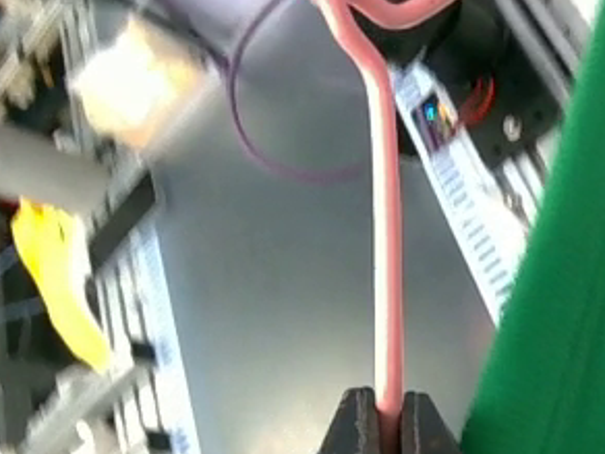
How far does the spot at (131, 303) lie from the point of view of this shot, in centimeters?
94.4 centimeters
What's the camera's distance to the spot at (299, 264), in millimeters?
746 millimeters
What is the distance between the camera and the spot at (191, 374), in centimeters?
82.0 centimeters
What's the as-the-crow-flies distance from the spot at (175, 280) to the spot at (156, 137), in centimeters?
20.3 centimeters
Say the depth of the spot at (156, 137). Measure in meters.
1.005 meters
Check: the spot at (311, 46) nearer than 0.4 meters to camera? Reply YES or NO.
NO
